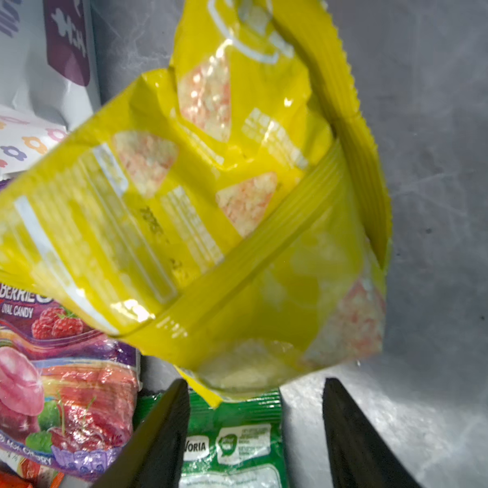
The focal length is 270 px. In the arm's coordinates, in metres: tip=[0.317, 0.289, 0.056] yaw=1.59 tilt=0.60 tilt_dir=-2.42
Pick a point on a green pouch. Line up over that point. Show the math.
Green pouch: pixel (233, 443)
Spot straight below the gripper: (286, 347)
Gap right in the picture ≈ -0.024 m
Gap up in the picture ≈ -0.043 m
Picture right, in the arm's axes = (cos(yaw), sin(yaw)) = (cos(1.59), sin(1.59)) = (-0.019, 1.000)
Picture up, in the arm's axes = (-sin(yaw), cos(yaw)) = (-1.000, -0.019)
Move = gap right * picture right + gap up * picture up = -0.024 * (-0.019, 1.000) + (-0.043) * (-1.000, -0.019) = (0.043, -0.023) m
Goal = tip + move = (0.317, 0.289) + (0.043, -0.023) = (0.360, 0.266) m
Distance to move = sqrt(0.043^2 + (-0.023)^2) = 0.049 m
Lined up to begin with (within 0.02 m)? 0.049 >= 0.02, so no
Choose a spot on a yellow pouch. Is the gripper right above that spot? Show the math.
Yellow pouch: pixel (190, 212)
Spot straight below the gripper: (286, 347)
Gap right in the picture ≈ -0.004 m
Gap up in the picture ≈ 0.057 m
Picture right, in the arm's axes = (cos(yaw), sin(yaw)) = (cos(1.59), sin(1.59)) = (-0.019, 1.000)
Picture up, in the arm's axes = (-sin(yaw), cos(yaw)) = (-1.000, -0.019)
Move = gap right * picture right + gap up * picture up = -0.004 * (-0.019, 1.000) + 0.057 * (-1.000, -0.019) = (-0.057, -0.005) m
Goal = tip + move = (0.317, 0.289) + (-0.057, -0.005) = (0.260, 0.284) m
Distance to move = sqrt((-0.057)^2 + (-0.005)^2) = 0.057 m
Lined up (within 0.02 m)? 0.057 >= 0.02, so no
